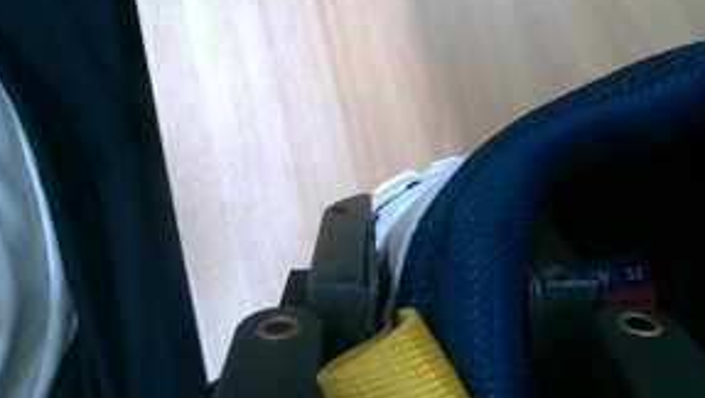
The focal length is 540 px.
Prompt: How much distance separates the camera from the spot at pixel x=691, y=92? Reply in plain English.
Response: About 8 cm.

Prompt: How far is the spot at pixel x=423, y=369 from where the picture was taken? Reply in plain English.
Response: The spot at pixel x=423, y=369 sits about 7 cm away.

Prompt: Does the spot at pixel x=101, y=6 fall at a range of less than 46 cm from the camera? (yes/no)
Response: Yes

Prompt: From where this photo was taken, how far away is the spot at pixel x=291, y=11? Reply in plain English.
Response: Its depth is about 26 cm.

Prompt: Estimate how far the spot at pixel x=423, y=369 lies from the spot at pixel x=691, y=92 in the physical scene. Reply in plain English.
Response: approx 6 cm

